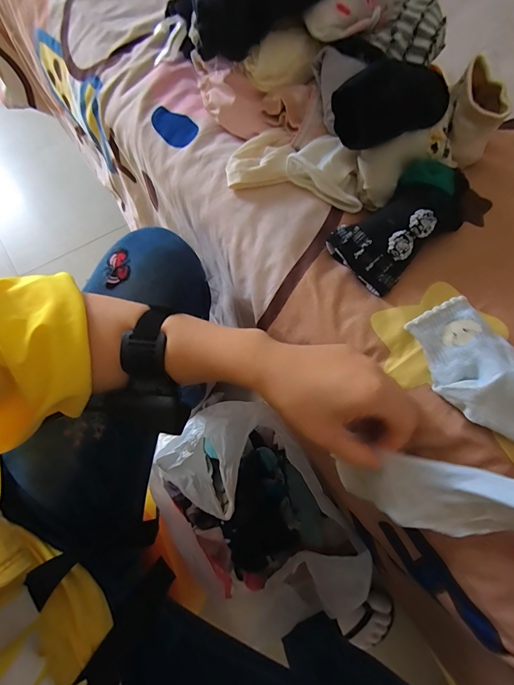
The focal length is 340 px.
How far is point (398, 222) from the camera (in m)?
0.28
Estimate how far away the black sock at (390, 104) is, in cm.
29.2
